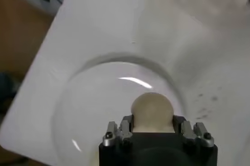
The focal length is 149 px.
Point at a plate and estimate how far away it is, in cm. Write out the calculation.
Location: (85, 108)
Edges: (54, 135), (161, 77)
Size in the image = sqrt((161 - 54)^2 + (135 - 77)^2) = 122 px
Real size: about 31.1 cm
Depth = focal length * real size / size in the image = 149 * 31.1 / 122 = 38.0 cm
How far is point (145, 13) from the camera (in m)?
0.370
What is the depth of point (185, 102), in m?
0.408
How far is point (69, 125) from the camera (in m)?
0.375
